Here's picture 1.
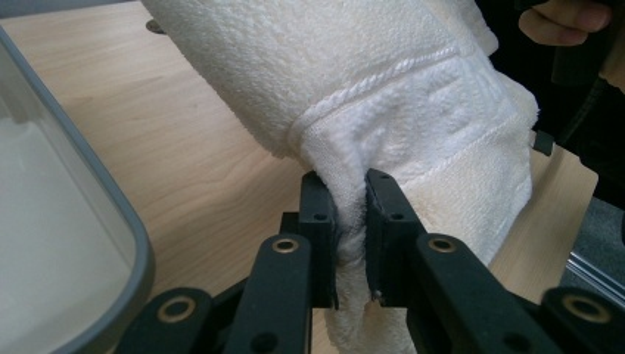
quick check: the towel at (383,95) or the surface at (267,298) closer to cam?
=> The surface at (267,298) is nearer.
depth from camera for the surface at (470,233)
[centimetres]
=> I'd say 11.4cm.
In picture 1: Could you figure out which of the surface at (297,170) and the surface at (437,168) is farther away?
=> It would be the surface at (297,170).
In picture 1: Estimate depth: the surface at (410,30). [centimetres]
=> Its depth is about 11.0cm.
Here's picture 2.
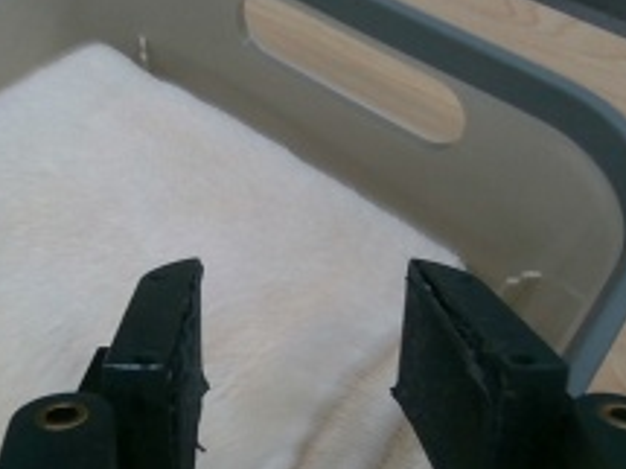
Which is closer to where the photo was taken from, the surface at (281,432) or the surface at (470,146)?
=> Should be the surface at (281,432).
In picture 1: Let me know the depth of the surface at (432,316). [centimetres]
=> I'd say 7.0cm.
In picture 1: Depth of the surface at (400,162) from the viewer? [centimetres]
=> Somewhere near 11.4cm.
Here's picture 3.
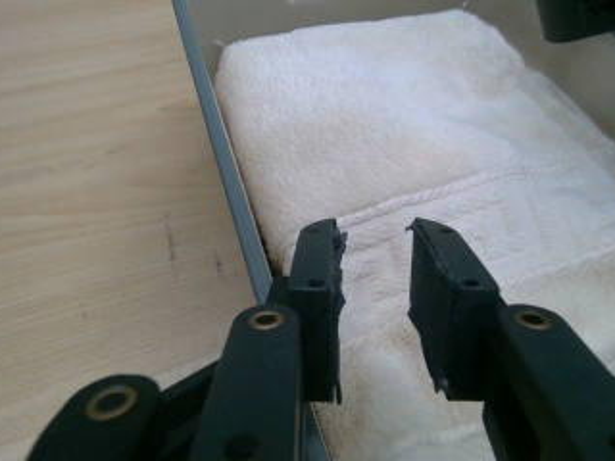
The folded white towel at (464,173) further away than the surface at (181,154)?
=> no
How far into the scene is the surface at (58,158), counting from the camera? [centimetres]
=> I'd say 24.4cm.
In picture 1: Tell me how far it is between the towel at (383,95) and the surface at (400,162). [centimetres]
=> 2.5cm
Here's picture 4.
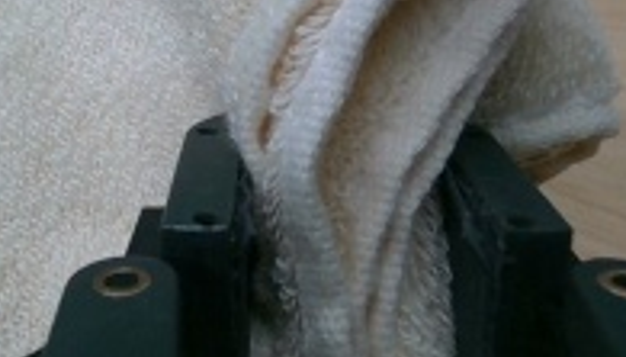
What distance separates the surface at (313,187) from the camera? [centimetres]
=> About 7.7cm.
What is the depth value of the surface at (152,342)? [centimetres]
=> Approximately 6.1cm.
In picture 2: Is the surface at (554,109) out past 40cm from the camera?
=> no
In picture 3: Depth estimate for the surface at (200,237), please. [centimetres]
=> The surface at (200,237) sits about 21.7cm away.
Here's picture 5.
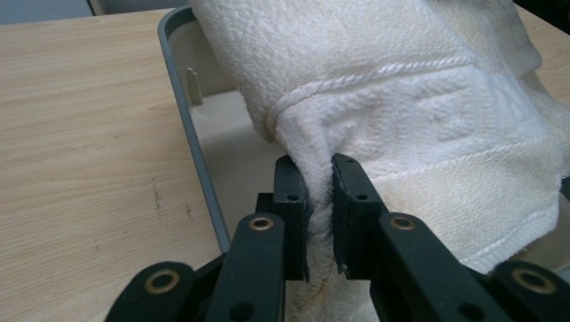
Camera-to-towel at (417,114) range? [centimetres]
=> Around 12.0cm.
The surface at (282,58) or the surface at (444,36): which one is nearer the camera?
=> The closer one is the surface at (282,58).
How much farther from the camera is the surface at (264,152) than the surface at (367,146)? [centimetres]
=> by 14.5cm
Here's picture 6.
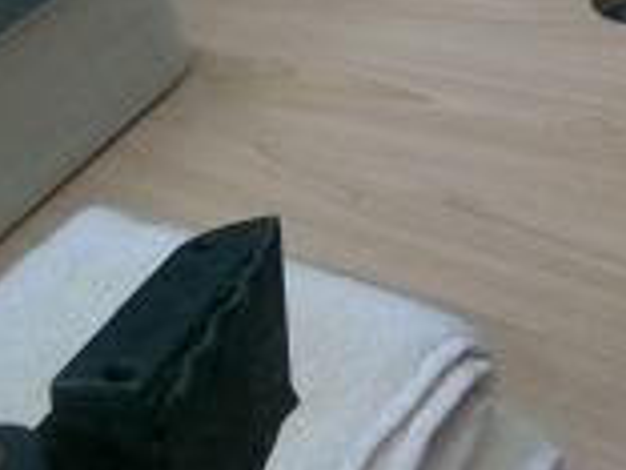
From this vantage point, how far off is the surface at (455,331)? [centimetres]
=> Approximately 21.3cm.
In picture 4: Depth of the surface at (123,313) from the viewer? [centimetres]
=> The depth is 6.4cm.
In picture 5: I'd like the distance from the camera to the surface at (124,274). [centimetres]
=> Roughly 19.0cm from the viewpoint.
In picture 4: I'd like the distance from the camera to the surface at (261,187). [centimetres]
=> It's roughly 8.3cm from the lens.
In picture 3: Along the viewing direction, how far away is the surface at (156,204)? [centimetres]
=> The surface at (156,204) sits about 22.8cm away.
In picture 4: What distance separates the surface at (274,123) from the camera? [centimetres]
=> It's about 8.1cm away.
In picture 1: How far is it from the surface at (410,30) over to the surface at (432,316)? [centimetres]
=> Just about 9.1cm.
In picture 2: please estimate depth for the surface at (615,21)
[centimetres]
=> Estimated at 135.9cm.
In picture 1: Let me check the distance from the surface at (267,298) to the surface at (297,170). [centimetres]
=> 23.6cm or so.
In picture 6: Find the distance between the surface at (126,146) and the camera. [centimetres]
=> Looks like 40.1cm.
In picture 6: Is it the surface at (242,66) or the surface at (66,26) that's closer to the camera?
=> Going with the surface at (66,26).
